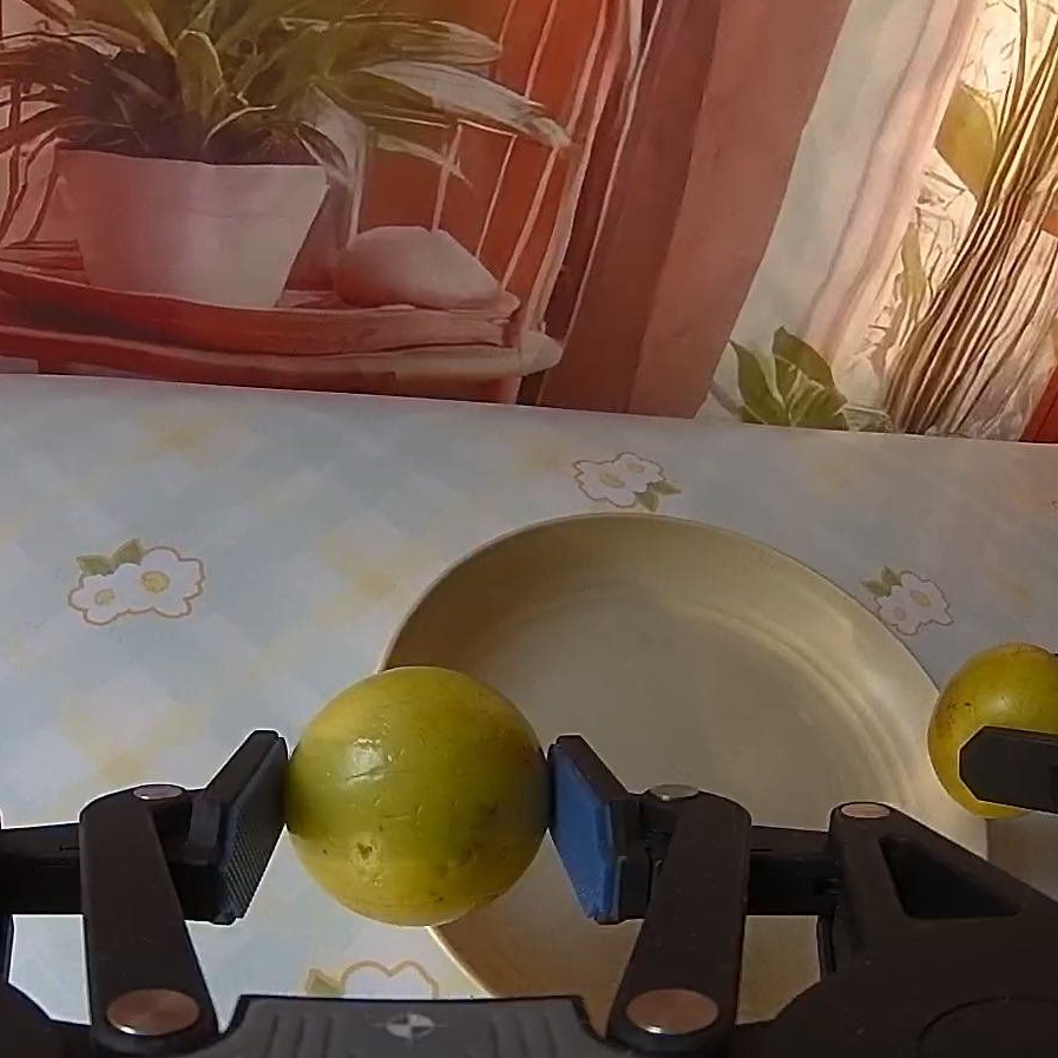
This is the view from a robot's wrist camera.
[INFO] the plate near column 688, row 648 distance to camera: 29.3cm
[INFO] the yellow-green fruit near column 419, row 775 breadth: 4.4cm
